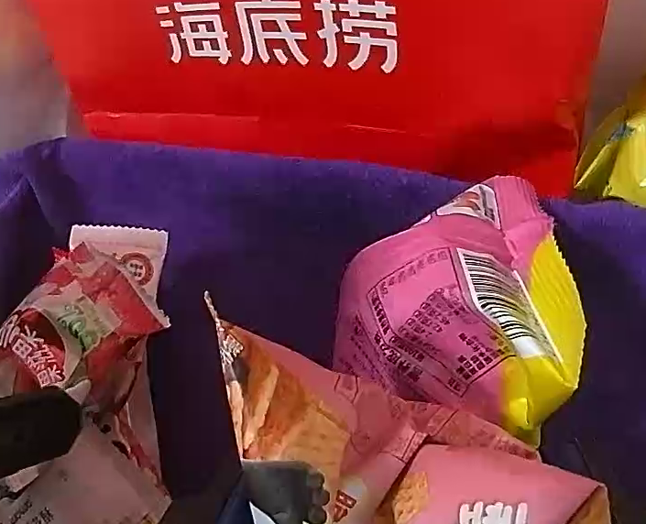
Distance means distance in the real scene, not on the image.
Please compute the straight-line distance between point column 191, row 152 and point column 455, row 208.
13 cm

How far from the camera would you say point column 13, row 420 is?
12 cm

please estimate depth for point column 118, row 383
17 cm

